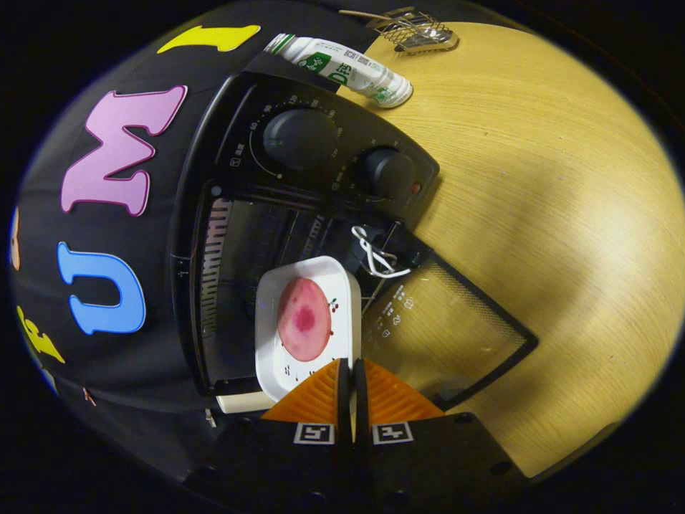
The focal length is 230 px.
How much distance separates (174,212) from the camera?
0.312 ft

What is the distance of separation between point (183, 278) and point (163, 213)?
0.48 meters

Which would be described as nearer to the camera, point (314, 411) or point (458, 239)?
point (314, 411)

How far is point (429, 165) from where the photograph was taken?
16.6 cm

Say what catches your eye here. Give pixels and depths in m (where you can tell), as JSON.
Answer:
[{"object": "black toaster oven", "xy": [233, 214]}, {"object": "small wire-mesh basket", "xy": [417, 31]}, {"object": "pale yellow wood-grain counter", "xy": [571, 214]}, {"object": "white rounded-square plate", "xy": [270, 350], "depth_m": 0.214}, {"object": "white-and-green plastic bottle", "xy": [349, 67]}]

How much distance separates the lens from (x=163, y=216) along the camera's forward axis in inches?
17.11

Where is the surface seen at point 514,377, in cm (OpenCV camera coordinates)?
(13.9, 11.1, 12.7)

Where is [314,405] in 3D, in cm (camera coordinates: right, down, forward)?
(-1.4, 7.6, 8.6)

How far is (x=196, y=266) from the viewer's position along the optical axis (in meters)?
0.12

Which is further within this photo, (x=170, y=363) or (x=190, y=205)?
(x=170, y=363)

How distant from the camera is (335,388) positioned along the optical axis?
0.10 m

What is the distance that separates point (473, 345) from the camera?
0.16m

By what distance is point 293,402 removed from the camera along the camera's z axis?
0.285 feet

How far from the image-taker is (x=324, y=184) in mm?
131

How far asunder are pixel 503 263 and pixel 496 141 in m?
0.13

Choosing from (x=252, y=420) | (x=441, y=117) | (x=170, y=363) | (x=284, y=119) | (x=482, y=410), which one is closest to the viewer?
(x=252, y=420)

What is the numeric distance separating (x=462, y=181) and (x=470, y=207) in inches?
1.17

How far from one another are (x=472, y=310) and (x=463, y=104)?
239 mm
